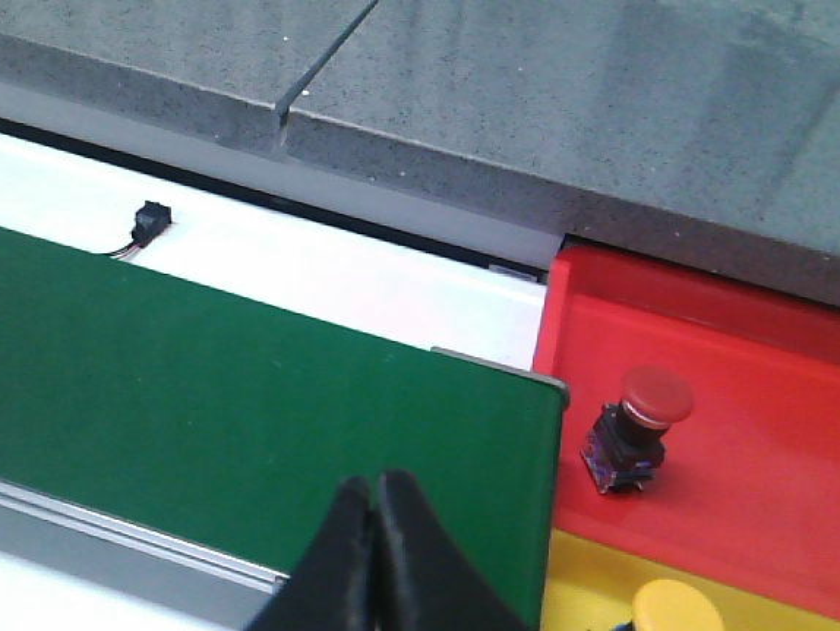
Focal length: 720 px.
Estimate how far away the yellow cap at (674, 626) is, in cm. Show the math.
Actual size ≈ 3.7 cm
Opposite edges: (634, 626), (723, 626)
Size in pixels = 723 - 634 = 89 px
Depth = focal length · actual size / size in pixels = 720 · 3.7 / 89 = 29.9 cm
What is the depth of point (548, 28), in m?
0.700
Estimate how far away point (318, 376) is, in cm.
37.8
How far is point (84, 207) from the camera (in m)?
0.558
